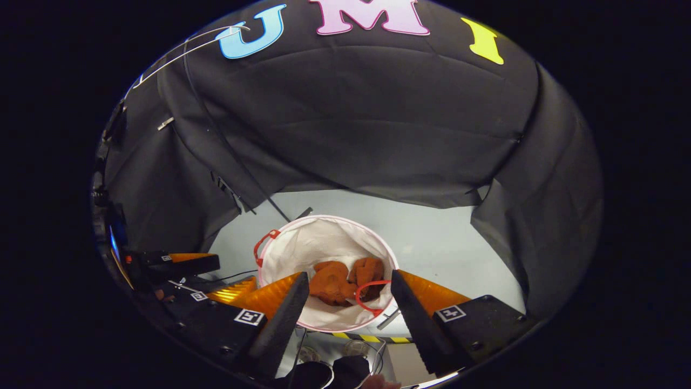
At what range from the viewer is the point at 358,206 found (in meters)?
1.106

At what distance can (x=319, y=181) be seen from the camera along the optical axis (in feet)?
3.582

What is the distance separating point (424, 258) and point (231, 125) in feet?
4.303

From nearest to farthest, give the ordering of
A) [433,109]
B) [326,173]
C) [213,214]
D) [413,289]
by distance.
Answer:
[413,289] → [433,109] → [326,173] → [213,214]

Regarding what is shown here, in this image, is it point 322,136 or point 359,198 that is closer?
point 322,136

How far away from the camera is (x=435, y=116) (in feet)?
1.676

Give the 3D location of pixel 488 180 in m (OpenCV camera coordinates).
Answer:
(0.857, -0.129, 0.780)

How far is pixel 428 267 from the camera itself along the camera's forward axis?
2.828 feet

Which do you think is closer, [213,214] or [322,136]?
[322,136]

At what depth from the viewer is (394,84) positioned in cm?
42.9

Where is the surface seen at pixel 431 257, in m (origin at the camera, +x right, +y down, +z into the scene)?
(0.499, 0.394, 0.888)

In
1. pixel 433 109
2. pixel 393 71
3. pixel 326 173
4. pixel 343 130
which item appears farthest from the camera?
pixel 326 173

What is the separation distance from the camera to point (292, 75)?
0.415 meters

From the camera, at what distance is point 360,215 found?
1077 millimetres

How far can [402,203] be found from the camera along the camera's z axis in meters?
1.077

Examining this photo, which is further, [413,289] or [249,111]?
[249,111]

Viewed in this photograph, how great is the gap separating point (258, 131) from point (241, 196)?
677 millimetres

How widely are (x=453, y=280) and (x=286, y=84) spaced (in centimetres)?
136.4

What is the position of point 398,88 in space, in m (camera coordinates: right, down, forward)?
(0.167, -0.412, 0.440)

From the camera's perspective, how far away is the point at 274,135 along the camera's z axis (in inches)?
25.92

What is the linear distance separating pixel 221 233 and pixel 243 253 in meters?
0.339

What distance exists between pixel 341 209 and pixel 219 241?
1126mm

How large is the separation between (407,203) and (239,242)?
1.299m
